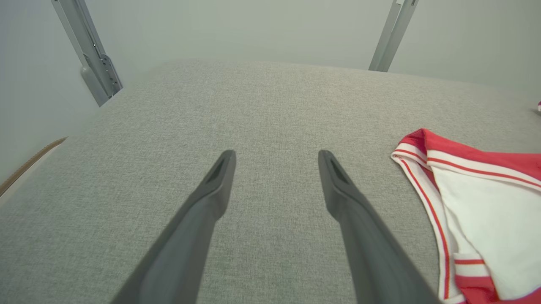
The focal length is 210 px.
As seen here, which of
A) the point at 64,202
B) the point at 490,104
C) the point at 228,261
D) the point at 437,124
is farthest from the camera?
the point at 490,104

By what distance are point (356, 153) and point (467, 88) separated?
0.380m

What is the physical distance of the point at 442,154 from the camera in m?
0.213

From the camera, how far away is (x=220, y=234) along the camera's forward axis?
172 millimetres

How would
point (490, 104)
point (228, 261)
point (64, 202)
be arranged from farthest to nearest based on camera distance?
1. point (490, 104)
2. point (64, 202)
3. point (228, 261)

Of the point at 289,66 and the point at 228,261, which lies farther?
the point at 289,66

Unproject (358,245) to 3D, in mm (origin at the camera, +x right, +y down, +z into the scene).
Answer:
(28, 31, 64)

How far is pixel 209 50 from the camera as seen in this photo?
2.339 ft

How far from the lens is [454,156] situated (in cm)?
21.5

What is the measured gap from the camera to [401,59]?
704 mm

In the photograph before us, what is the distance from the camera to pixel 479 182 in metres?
0.212

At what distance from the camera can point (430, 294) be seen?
0.048 meters

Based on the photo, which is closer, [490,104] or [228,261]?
[228,261]

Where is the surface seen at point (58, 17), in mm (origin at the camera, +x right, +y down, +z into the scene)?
(-576, -349, 521)

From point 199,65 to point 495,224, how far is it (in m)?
0.485

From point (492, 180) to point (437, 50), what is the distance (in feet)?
2.174

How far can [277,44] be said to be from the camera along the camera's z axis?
0.690 metres

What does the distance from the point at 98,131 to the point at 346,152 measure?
312 mm

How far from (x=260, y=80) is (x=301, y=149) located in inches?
6.81

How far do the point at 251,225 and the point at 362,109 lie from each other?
0.230 m

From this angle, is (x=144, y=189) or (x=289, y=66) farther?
(x=289, y=66)

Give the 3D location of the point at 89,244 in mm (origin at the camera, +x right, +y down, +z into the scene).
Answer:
(-148, 82, 162)

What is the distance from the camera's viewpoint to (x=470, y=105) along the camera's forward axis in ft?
1.106
